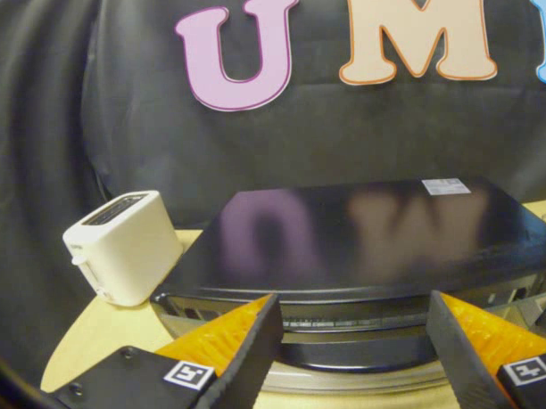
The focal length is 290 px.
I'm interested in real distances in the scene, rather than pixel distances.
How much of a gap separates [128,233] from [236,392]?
0.430 meters

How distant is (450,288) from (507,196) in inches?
7.13

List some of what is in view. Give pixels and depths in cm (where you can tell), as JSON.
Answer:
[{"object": "white pop-up toaster", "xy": [122, 246], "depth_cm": 42.4}, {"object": "silvery handle bar", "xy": [354, 379]}, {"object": "black toaster oven", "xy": [372, 242], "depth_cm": 22.3}]

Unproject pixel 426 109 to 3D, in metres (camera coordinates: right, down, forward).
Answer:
(0.312, -0.234, 0.524)

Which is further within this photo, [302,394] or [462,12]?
[462,12]

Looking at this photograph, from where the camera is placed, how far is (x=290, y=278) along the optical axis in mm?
202

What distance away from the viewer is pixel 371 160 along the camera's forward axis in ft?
1.996

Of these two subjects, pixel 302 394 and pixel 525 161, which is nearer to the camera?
pixel 302 394

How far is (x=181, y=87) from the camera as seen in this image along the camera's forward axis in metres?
0.627

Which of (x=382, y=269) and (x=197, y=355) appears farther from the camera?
(x=382, y=269)

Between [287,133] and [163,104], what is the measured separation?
33.0cm

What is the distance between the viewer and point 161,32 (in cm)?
57.5

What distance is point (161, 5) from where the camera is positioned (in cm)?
54.3

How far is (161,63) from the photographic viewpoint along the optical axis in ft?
2.005

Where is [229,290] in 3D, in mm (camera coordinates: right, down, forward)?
(-34, 69, 201)

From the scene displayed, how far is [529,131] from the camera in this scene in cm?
47.2

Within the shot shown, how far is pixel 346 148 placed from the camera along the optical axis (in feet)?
1.997

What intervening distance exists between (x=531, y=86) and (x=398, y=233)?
0.613 metres
